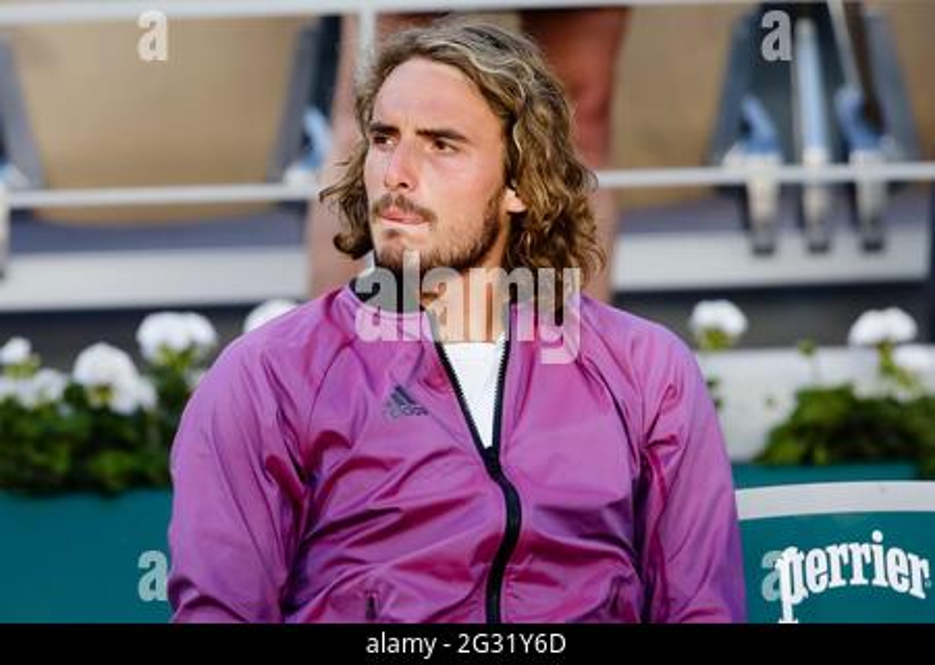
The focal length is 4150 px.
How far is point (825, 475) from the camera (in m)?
6.535
